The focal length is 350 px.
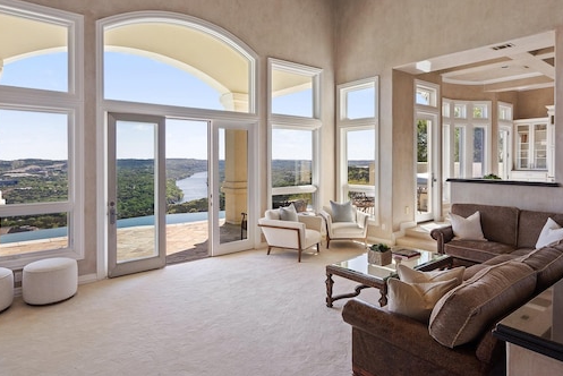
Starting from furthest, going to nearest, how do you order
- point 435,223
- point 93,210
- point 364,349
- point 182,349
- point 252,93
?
point 435,223 → point 252,93 → point 93,210 → point 182,349 → point 364,349

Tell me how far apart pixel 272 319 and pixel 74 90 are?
140 inches

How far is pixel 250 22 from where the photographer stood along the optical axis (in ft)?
18.9

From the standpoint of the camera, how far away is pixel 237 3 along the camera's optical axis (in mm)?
5589

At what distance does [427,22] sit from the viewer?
5.56 m

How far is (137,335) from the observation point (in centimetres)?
311

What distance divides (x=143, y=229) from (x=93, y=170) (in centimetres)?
104

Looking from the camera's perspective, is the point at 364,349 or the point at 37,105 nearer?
the point at 364,349

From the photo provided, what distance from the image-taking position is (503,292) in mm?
1798

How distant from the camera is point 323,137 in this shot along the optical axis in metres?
6.90

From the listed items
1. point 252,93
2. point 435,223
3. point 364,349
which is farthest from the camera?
point 435,223

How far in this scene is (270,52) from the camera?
19.9 feet

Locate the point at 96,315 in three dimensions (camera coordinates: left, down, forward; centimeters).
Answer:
(182, 124, 350)

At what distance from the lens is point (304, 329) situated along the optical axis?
3.23 meters

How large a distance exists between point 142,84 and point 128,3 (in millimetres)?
1049

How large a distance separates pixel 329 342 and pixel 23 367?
2315 mm

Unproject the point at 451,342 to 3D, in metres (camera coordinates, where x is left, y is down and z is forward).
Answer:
(-0.82, 0.74, 1.76)

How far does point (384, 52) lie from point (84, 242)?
560 cm

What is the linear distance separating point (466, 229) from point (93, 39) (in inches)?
213

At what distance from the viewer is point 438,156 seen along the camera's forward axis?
7.71m

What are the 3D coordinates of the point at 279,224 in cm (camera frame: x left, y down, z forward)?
(4, 54, 534)

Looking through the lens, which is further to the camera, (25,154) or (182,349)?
(25,154)

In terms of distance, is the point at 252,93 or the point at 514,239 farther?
the point at 252,93
